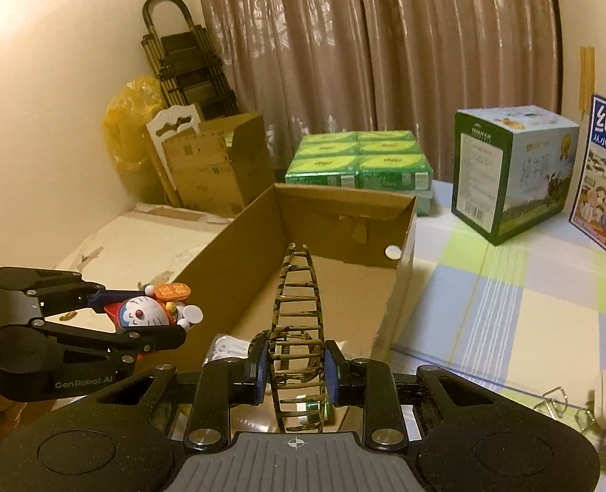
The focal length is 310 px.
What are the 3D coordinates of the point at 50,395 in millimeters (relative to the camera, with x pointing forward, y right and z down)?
(96, -119, 67)

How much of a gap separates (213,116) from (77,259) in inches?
44.53

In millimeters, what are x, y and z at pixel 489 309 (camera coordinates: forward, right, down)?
(364, 257, 81)

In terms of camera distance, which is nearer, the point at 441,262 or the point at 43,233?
the point at 441,262

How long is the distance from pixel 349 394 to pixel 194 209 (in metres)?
1.448

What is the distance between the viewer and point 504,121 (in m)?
0.381

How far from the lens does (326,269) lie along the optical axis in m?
0.479

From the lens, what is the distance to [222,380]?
0.079 metres

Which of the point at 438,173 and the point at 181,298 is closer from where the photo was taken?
the point at 181,298

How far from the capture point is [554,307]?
1.104 ft

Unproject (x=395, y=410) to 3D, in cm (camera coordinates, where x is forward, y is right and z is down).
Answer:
(6.4, 2.2, 3.8)

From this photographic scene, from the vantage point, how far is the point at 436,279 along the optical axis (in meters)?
0.428

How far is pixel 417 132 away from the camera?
135.9 centimetres

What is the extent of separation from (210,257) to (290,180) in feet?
0.837

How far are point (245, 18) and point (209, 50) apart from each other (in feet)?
1.199

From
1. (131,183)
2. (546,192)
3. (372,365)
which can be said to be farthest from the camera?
(131,183)

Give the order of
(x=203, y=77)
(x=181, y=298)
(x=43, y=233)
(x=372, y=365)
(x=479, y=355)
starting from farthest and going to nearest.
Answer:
1. (x=203, y=77)
2. (x=43, y=233)
3. (x=479, y=355)
4. (x=181, y=298)
5. (x=372, y=365)

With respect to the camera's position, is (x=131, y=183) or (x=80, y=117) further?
(x=131, y=183)

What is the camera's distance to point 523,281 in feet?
1.272

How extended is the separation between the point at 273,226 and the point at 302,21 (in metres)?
1.421

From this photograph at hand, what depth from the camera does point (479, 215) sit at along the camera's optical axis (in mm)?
477

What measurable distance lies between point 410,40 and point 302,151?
97.0 centimetres

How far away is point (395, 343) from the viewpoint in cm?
35.6
